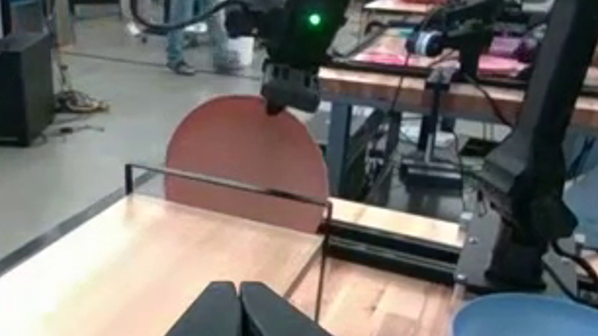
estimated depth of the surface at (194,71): 517 cm.
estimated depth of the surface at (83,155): 334 cm.
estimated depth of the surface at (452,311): 74 cm.
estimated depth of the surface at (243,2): 61 cm.
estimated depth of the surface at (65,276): 46 cm.
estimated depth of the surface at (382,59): 198 cm.
